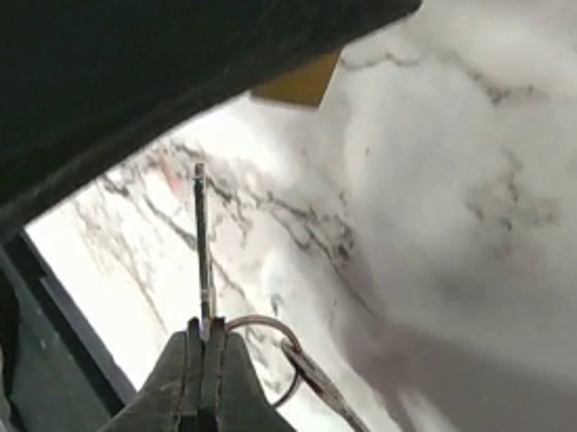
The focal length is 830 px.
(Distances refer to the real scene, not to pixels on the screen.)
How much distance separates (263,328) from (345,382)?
0.086 feet

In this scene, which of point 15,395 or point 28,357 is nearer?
point 28,357

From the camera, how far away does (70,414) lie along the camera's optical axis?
33.7cm

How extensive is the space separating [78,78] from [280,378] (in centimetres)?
11.9

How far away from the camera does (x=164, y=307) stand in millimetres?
229

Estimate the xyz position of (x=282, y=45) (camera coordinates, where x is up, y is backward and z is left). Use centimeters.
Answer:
(1.7, -8.3, 0.1)

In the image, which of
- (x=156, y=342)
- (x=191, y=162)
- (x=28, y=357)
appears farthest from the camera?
(x=28, y=357)

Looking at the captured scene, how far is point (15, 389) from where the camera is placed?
0.391 metres

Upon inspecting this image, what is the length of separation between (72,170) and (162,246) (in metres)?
0.139

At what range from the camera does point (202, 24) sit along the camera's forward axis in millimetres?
79

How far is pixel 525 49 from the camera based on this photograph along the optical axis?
0.367 ft

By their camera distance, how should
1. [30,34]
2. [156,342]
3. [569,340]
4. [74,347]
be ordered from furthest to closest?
[74,347]
[156,342]
[569,340]
[30,34]

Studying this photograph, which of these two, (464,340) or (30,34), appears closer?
(30,34)

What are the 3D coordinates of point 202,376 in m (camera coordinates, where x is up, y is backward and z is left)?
(-0.023, -0.119, 0.013)

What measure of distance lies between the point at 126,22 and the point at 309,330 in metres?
0.105

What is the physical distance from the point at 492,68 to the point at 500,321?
1.52 inches

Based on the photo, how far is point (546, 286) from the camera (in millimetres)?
119

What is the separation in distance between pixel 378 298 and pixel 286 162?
0.109ft

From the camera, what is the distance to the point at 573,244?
4.47 inches

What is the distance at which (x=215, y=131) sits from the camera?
183 millimetres

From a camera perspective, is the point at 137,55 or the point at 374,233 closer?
the point at 137,55

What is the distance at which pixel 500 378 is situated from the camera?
131 millimetres

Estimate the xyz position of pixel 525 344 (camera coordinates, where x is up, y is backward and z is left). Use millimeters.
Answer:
(-19, -125, -35)
